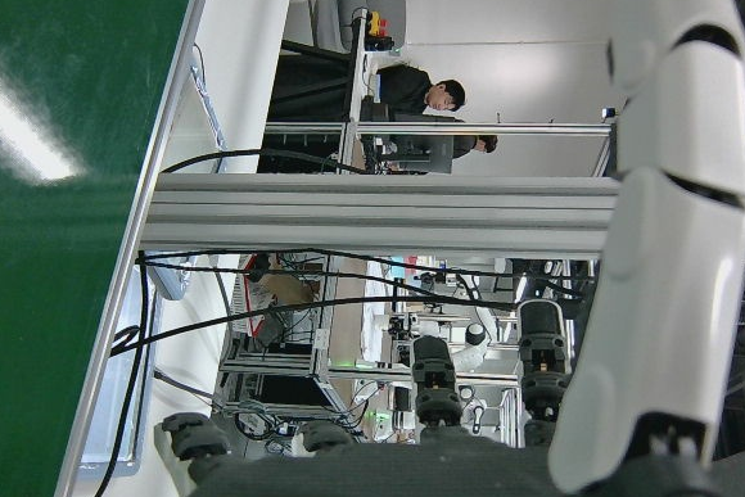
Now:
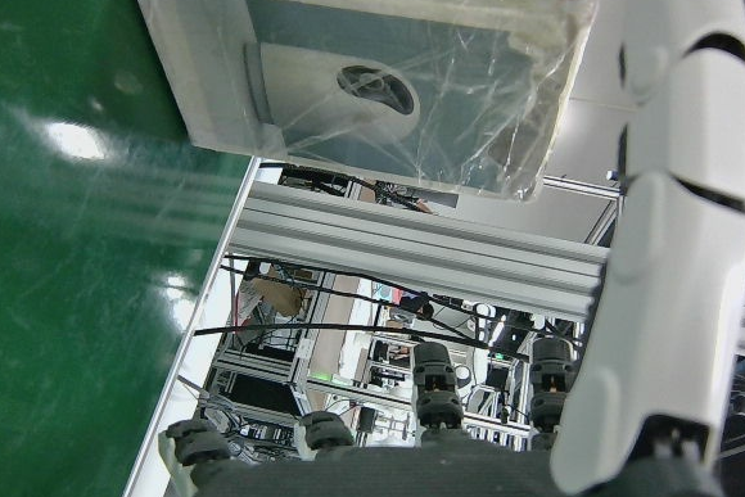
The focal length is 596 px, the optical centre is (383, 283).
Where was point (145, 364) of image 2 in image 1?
[49, 376]
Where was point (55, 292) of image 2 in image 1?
out of view
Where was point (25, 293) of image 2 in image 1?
out of view
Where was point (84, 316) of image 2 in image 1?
out of view
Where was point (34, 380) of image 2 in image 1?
out of view
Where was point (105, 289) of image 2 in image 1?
out of view
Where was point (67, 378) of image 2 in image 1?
out of view
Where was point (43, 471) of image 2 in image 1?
out of view
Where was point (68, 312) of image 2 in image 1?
out of view
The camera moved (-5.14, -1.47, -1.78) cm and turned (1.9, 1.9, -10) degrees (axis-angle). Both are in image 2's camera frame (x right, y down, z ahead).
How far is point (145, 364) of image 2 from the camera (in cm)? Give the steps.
Match in image 1: (49, 376)
Lens distortion: small
Corrected for the turn = (49, 376) rotated by (-1.9, -1.9, 10) degrees = (8, 336)
Shift in x = 8 - 145 = -137 px
Pixels from centre = 8 - 383 = -375 px
Depth = (focal length * move right - pixels from centre * move ahead) / shift = (596 * (-5.14) - (-375) * (-1.78)) / (-137) = (-3063.44 - 667.5) / (-137) = -3730.94 / (-137) = 27.2 cm
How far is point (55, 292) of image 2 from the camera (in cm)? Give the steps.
Match in image 1: out of view, so can't triangulate
Estimated depth ≈ 19.4 cm
